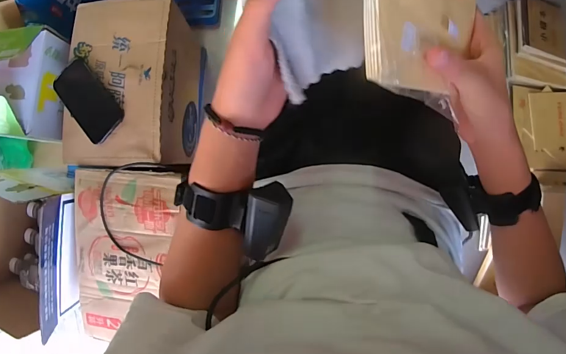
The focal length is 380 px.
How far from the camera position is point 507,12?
0.696 metres

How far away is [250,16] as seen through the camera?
22.4 cm

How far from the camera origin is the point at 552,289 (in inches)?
12.54

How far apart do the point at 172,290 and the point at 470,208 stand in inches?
12.44

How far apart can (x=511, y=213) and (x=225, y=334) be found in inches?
10.96

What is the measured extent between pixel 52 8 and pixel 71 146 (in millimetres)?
408

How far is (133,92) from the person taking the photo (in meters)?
0.576

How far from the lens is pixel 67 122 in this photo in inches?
22.47

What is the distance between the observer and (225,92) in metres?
0.266

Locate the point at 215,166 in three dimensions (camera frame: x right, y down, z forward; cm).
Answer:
(-5.5, -0.8, 30.4)

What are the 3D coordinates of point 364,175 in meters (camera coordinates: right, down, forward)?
(0.088, -0.001, 0.402)

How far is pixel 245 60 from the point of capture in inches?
9.56

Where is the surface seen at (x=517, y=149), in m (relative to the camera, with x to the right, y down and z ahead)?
(0.201, -0.021, 0.278)

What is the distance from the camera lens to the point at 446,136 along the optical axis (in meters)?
0.357

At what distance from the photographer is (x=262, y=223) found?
31.4 centimetres
